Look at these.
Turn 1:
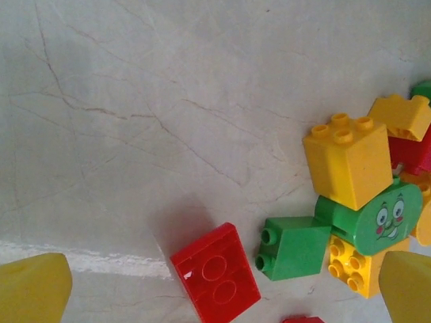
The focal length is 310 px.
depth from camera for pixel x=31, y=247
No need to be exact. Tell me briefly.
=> Approximately 13 cm.
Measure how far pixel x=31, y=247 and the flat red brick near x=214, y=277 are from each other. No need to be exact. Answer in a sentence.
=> I get 8 cm.
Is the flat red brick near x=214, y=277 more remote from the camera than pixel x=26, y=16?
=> Yes
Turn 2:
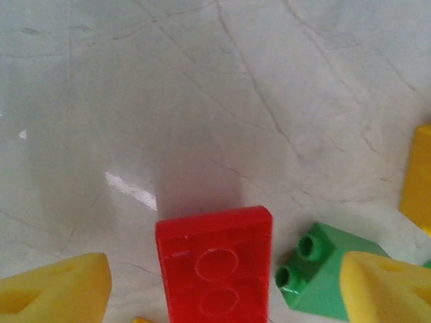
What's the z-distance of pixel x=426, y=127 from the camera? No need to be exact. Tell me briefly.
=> About 11 cm.
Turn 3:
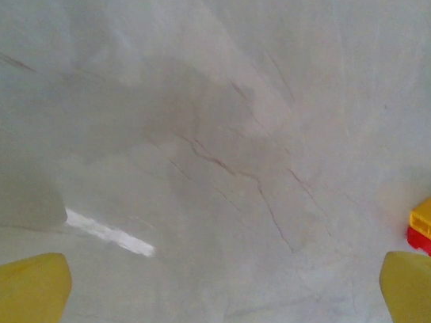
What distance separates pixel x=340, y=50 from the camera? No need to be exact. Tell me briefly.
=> About 12 cm from the camera.
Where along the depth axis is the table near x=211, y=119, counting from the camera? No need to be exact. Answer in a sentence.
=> The depth is 11 cm.
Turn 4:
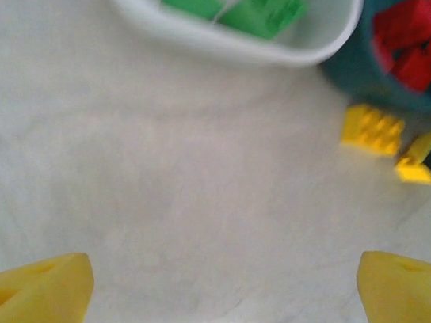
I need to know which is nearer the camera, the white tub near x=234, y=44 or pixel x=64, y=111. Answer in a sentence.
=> It looks like the white tub near x=234, y=44 is nearer.
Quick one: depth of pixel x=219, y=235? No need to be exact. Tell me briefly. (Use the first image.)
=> About 14 cm.
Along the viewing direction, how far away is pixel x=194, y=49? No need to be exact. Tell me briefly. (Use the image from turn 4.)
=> Around 22 cm.
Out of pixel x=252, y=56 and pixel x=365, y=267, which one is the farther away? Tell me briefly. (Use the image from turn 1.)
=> Farther: pixel x=365, y=267
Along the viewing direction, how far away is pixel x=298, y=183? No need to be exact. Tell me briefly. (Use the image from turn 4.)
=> Depth: 26 cm.
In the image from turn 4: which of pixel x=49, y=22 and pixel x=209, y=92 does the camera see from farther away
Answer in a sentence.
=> I'd go with pixel x=209, y=92.
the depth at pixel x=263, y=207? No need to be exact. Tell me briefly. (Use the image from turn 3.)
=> 14 cm from the camera.
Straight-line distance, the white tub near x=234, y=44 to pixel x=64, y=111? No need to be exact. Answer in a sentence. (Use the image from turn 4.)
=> My estimate is 11 cm.
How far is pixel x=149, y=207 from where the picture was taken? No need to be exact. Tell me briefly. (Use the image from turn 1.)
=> About 15 cm from the camera.
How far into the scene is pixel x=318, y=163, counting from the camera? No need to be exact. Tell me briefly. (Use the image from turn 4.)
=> Maybe 26 cm.
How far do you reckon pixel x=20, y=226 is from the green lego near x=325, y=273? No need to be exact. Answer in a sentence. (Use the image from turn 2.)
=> I'd say 10 cm.
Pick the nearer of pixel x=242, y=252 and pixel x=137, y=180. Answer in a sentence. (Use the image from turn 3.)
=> It's pixel x=137, y=180.
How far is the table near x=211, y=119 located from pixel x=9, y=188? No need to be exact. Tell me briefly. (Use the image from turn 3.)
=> About 7 cm apart.
